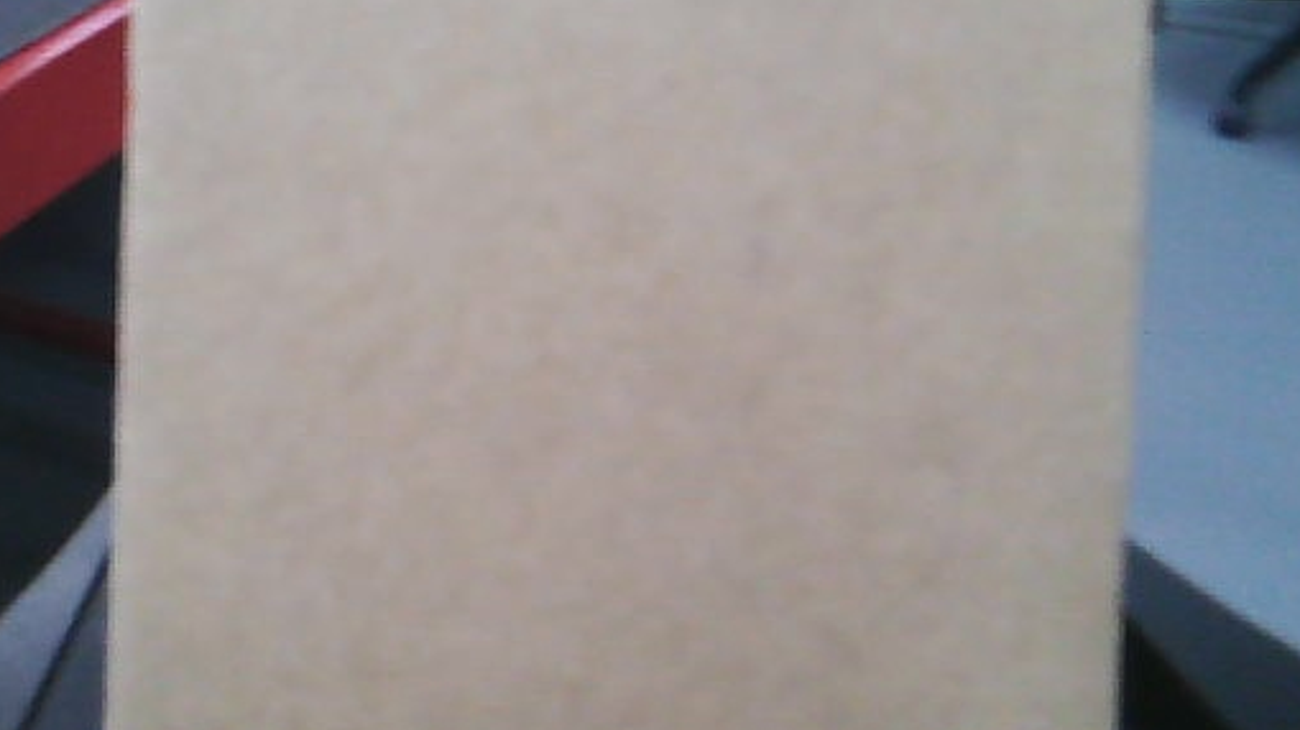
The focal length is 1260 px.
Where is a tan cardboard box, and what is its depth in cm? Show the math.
Pixel: (629, 236)
Edges: (124, 217), (1137, 247)
Size in the image = √((1137 − 124)² + (247 − 217)²) = 1013 px
Physical size ≈ 5.4 cm
Depth = focal length × physical size / size in the image = 1260 × 5.4 / 1013 = 6.7 cm
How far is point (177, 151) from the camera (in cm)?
6.9
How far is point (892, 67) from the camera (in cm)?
6.7
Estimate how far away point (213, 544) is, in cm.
6.8
